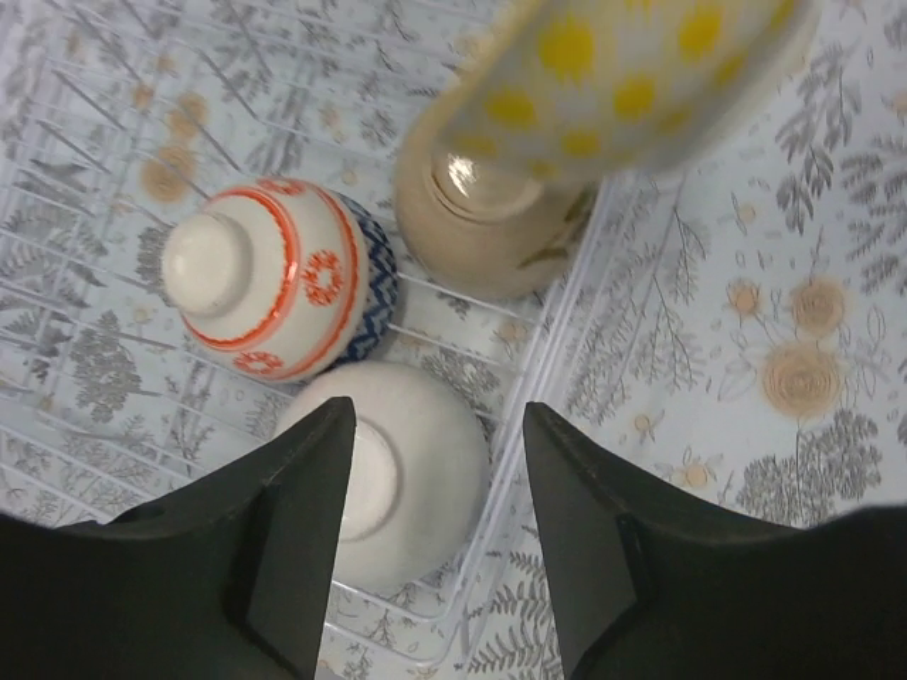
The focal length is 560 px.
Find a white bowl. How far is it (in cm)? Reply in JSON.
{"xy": [417, 488], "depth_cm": 24.6}
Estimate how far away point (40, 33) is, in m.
0.392
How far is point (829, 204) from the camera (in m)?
0.306
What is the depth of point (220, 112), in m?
0.367
